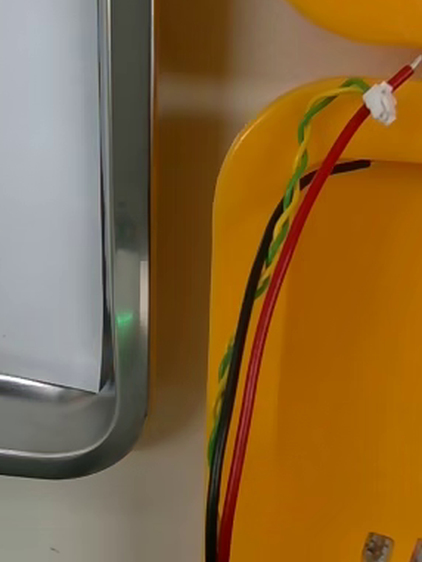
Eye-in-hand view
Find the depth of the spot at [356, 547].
0.231 m

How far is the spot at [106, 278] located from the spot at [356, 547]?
0.149 m

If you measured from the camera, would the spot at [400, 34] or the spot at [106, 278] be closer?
The spot at [400, 34]

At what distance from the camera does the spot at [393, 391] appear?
0.204 m

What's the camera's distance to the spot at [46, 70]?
0.177 m

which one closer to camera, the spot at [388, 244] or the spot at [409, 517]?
The spot at [388, 244]

